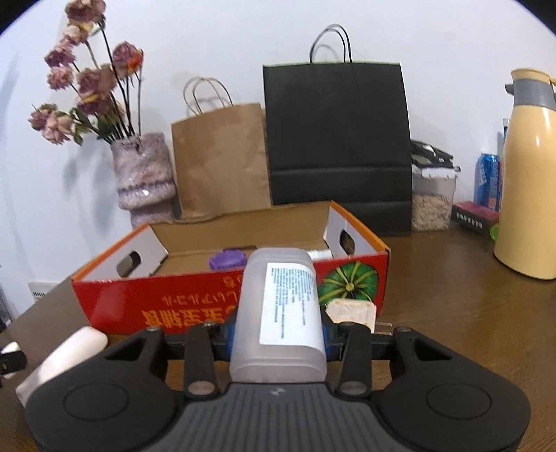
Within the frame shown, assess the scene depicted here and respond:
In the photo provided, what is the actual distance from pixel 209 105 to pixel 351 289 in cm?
50.1

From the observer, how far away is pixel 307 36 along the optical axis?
417 mm

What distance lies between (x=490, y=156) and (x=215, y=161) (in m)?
0.630

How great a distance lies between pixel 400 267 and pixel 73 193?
87.7 cm

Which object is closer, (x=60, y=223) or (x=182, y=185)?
(x=182, y=185)

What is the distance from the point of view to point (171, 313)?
22.9 centimetres

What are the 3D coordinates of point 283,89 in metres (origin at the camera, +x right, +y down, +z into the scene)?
(0.007, -0.281, 0.386)

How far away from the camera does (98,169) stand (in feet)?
1.870

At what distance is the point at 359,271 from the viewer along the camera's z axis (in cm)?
21.9

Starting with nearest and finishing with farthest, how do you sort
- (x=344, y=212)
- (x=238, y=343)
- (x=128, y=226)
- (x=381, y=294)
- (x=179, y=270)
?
(x=238, y=343) → (x=381, y=294) → (x=344, y=212) → (x=179, y=270) → (x=128, y=226)

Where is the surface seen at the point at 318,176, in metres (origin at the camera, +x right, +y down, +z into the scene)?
(0.068, -0.130, 0.431)

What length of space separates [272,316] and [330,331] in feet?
0.086

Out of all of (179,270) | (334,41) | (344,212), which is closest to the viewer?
(344,212)

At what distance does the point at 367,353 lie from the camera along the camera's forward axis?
74 millimetres

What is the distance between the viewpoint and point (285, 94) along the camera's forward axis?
38.9 cm

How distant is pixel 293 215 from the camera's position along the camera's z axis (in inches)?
16.81

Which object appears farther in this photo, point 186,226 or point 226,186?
point 226,186

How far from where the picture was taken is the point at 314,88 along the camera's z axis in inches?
14.95

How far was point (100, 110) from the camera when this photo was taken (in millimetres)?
345

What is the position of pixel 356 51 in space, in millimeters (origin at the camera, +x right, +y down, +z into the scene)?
(169, -437, 422)

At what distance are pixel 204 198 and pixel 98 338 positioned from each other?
36.0cm

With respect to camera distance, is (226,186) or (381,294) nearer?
(381,294)

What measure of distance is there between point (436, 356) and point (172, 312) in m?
0.222
